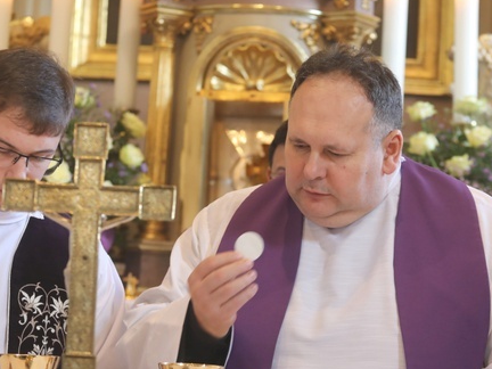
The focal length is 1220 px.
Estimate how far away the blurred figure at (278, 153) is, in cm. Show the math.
Edges: (282, 122), (278, 176)
True size ≈ 20.6 cm
Apparent size = √((282 - 278)² + (176 - 122)²) = 54 px
Distance = focal length · true size / apparent size = 1220 · 20.6 / 54 = 465.4 cm
